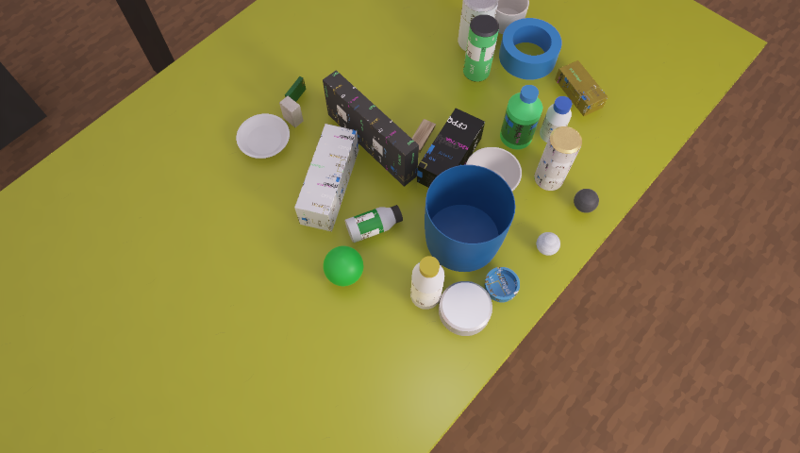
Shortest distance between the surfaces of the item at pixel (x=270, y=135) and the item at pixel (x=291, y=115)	0.009 m
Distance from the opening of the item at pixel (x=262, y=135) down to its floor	0.014 m
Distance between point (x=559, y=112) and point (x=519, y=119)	0.077 m
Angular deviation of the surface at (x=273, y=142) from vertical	89°
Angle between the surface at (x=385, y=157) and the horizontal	90°
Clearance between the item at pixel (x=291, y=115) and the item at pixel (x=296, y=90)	0.008 m
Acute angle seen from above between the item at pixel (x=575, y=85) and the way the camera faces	28°
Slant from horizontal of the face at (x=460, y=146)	0°
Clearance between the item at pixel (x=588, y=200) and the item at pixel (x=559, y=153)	0.031 m
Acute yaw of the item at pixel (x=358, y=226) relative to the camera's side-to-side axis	22°
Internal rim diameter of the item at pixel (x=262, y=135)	0.090 m
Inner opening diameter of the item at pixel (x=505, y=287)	0.049 m
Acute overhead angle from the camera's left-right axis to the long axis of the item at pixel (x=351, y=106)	47°
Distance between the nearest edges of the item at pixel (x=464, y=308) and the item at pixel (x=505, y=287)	0.006 m
